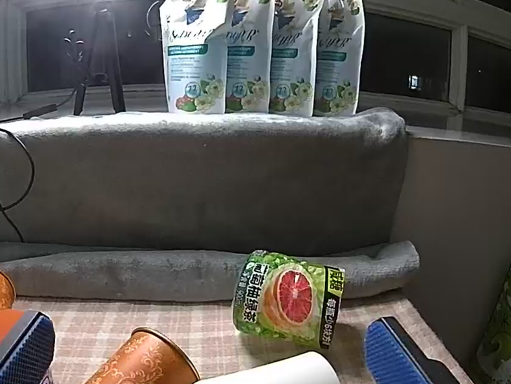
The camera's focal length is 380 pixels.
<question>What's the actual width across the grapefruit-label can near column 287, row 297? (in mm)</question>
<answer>94</answer>
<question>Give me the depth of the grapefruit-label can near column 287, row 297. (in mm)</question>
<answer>320</answer>
